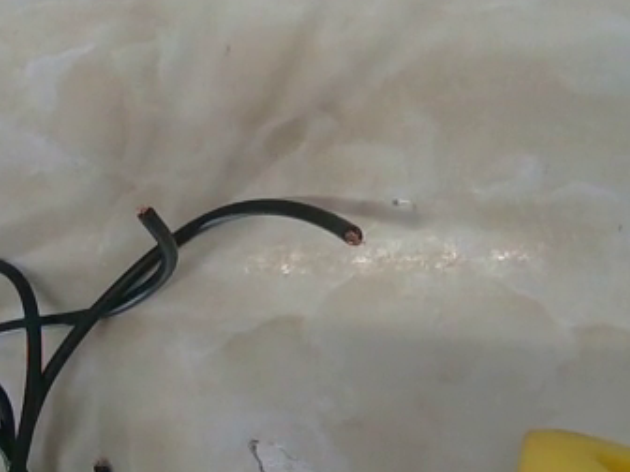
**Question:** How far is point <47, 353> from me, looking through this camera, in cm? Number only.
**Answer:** 17.3

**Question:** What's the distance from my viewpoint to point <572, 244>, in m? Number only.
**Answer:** 0.137

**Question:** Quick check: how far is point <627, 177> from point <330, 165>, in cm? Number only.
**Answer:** 5.4

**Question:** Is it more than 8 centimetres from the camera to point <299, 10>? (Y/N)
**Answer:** Y

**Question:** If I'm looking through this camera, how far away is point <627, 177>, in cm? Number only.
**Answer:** 13.4

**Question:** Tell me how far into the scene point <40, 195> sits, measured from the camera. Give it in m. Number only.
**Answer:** 0.173

